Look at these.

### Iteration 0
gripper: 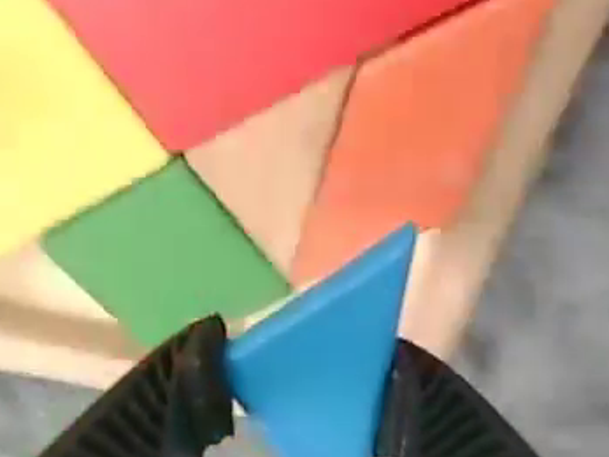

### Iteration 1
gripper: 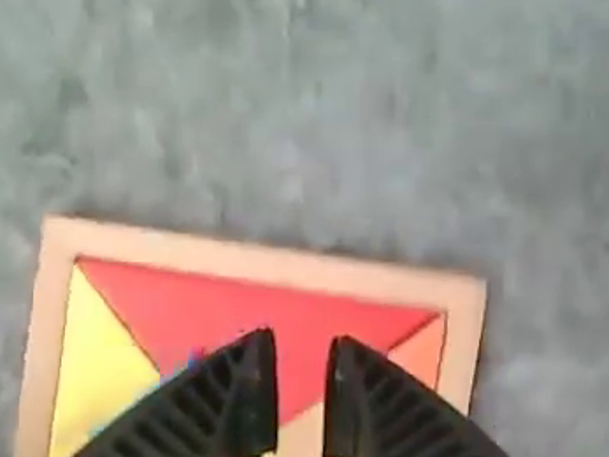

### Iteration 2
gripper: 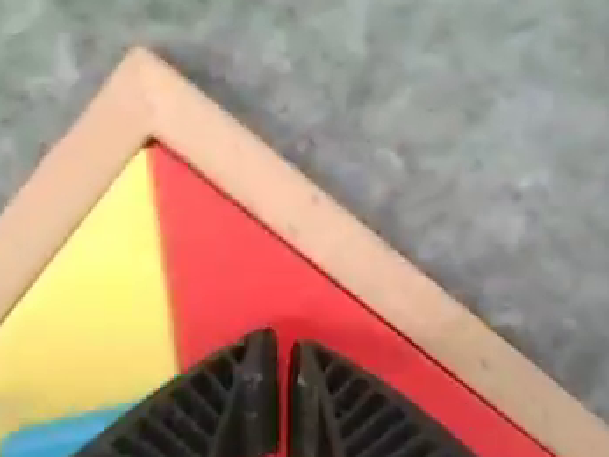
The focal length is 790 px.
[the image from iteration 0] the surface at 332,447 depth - 0.13 meters
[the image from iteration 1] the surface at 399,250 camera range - 0.23 meters
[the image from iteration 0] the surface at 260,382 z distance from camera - 0.12 meters
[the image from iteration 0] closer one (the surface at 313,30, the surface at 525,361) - The surface at 313,30
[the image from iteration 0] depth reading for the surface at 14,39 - 0.14 meters
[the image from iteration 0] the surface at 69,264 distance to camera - 0.16 meters
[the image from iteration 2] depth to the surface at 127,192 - 0.13 meters
